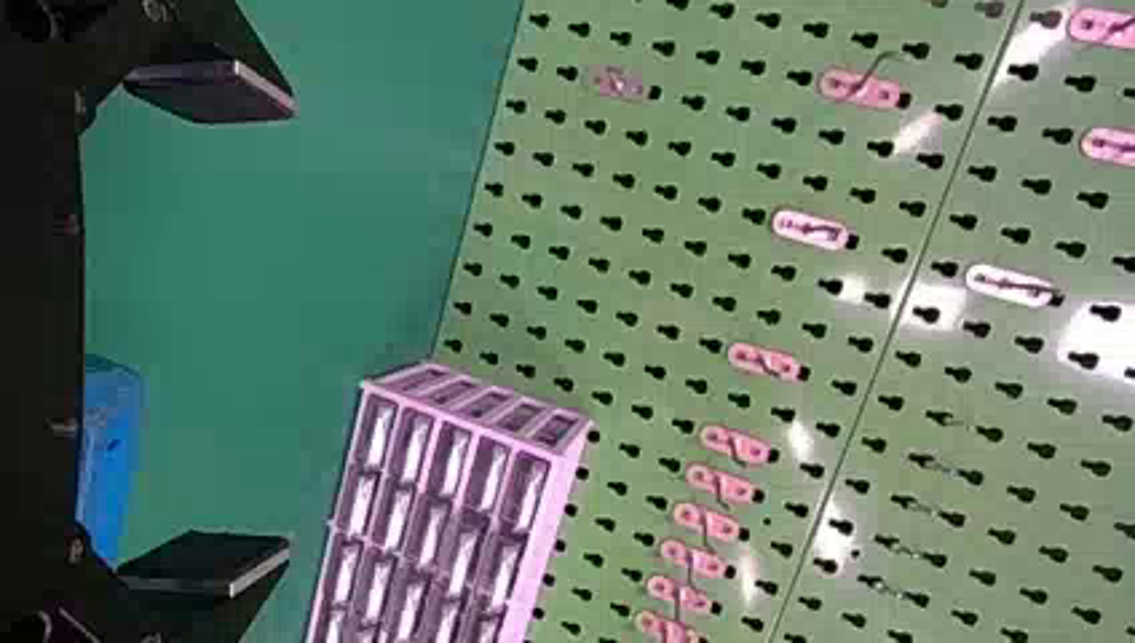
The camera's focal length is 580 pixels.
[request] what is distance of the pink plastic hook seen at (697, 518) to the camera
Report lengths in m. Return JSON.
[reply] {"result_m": 0.676}
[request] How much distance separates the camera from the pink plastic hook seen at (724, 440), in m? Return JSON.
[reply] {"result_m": 0.660}
